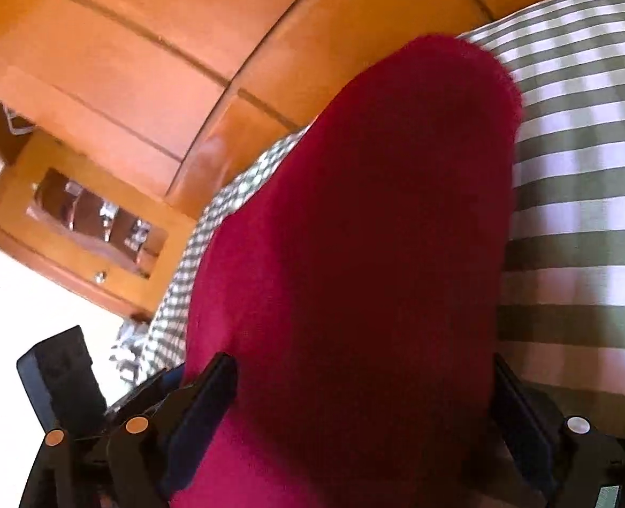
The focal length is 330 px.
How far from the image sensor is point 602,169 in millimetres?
118

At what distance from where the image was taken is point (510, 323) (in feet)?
0.440

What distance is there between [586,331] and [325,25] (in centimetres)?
46.6

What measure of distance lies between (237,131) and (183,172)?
0.323 meters

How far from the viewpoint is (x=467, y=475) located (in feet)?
0.365

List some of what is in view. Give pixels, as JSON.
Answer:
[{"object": "garment", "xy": [358, 260]}, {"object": "wooden nightstand", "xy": [74, 228]}]

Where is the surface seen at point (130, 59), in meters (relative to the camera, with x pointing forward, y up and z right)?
(0.525, 0.401, -0.393)

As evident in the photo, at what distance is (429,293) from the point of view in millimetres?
116

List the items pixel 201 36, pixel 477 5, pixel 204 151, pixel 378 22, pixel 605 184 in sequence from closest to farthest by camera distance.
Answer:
pixel 605 184, pixel 477 5, pixel 378 22, pixel 201 36, pixel 204 151

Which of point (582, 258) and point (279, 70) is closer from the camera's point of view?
point (582, 258)

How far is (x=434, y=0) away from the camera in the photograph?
11.51 inches

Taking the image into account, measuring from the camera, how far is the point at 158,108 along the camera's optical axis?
2.176 feet

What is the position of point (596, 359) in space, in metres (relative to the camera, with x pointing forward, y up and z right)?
(0.091, -0.042, 0.112)

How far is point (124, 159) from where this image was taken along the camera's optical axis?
928 mm

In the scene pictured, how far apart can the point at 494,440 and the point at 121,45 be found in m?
0.785

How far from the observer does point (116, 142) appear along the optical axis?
0.842 meters

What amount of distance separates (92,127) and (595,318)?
3.687 ft

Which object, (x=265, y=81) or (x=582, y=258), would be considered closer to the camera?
(x=582, y=258)
